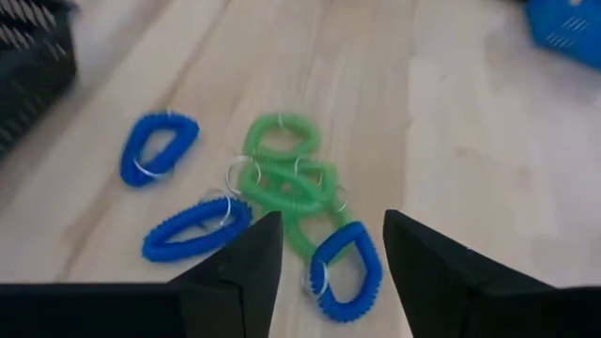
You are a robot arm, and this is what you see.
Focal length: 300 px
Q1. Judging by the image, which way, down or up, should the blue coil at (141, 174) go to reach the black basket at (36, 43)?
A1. up

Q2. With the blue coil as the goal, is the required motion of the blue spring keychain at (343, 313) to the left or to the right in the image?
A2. left

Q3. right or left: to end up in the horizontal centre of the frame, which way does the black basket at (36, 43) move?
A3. right

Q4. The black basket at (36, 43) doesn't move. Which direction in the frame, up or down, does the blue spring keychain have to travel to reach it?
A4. up

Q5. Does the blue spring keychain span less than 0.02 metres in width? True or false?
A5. false

